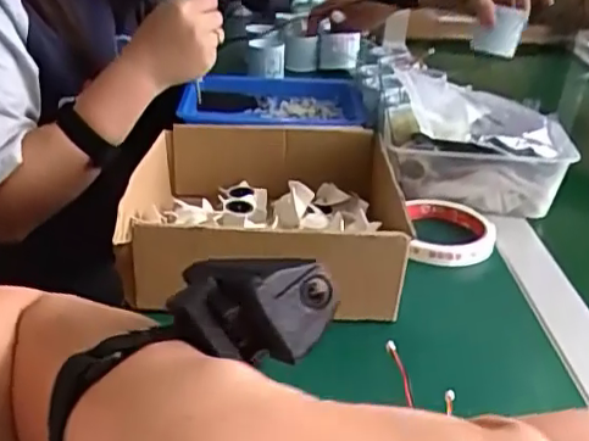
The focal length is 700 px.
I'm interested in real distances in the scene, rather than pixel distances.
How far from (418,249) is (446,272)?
31 mm

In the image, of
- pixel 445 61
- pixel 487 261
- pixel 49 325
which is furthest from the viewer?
pixel 445 61

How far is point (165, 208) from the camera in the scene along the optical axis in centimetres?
60.4

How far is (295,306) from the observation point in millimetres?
228

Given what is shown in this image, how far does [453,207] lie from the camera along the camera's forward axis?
0.647m

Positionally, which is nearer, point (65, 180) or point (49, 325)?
point (49, 325)

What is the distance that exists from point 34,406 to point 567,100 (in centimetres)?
119.8

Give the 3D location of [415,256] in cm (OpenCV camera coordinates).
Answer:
(9.7, 2.9, 56.8)

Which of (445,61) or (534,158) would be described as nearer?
(534,158)

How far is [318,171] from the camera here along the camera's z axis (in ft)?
2.181

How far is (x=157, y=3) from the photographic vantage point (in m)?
0.729

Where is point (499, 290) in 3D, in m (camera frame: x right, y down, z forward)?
(0.173, 0.059, 0.599)

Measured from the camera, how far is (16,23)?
64.2 centimetres

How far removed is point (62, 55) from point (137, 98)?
4.14 inches

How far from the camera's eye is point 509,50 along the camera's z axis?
2.746 feet

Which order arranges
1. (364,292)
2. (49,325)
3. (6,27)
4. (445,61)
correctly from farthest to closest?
(445,61) > (6,27) > (364,292) > (49,325)

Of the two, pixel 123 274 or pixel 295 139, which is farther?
pixel 295 139

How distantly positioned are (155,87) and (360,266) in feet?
0.972

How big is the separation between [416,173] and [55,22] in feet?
1.251

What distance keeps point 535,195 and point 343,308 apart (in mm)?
260

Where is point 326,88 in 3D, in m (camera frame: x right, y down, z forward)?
(0.042, -0.176, 0.933)

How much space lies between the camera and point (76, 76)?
2.352ft

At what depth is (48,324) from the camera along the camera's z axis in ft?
1.020
